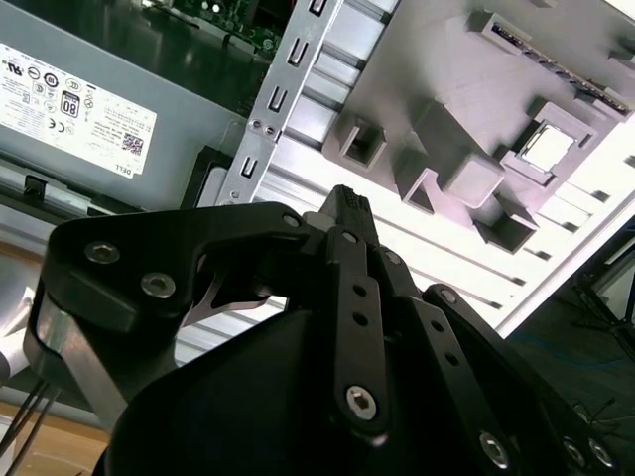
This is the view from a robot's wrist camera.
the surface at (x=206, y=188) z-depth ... 0.207m.
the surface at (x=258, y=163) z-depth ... 0.196m.
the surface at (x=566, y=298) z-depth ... 1.410m.
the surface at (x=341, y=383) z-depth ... 0.065m.
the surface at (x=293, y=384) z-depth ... 0.071m.
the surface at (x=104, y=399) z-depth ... 0.069m.
